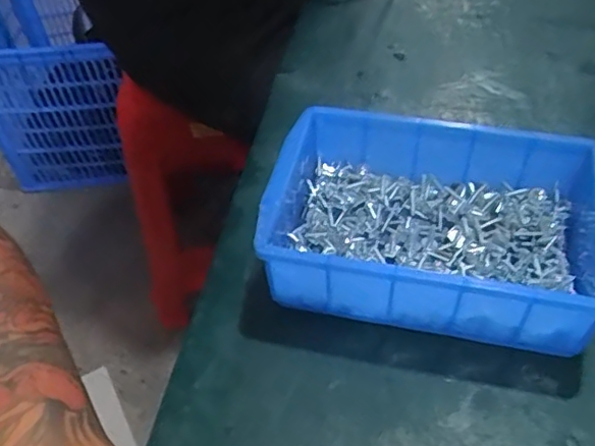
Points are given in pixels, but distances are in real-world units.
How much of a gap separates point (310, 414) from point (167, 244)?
814 mm

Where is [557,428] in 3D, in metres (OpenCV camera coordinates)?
(0.138, 0.109, 0.320)

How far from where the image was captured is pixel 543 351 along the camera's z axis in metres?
0.349

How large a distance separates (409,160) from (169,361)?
897 mm

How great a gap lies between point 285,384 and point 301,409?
0.056ft

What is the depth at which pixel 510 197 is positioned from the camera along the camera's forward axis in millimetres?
401

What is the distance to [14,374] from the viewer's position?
30.6cm

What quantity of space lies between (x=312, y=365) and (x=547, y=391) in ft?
0.430

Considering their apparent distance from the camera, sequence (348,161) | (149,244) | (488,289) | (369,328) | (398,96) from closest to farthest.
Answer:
1. (488,289)
2. (369,328)
3. (348,161)
4. (398,96)
5. (149,244)

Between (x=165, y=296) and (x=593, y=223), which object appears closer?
(x=593, y=223)

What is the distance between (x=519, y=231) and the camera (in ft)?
1.284

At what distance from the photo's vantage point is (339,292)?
0.345 metres

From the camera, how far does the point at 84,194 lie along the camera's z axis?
118.0 centimetres

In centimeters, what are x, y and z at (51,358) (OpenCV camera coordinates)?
(-13.3, 7.3, 33.0)

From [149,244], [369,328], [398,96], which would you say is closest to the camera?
[369,328]

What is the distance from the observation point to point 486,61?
0.562 m

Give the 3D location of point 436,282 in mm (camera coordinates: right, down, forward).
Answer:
(72, 31, 314)

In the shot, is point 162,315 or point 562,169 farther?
point 162,315

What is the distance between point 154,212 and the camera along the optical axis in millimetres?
1090

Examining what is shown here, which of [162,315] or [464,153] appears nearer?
[464,153]

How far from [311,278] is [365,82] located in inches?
9.94

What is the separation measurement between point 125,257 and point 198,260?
17.8 cm

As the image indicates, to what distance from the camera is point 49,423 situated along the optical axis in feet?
0.928
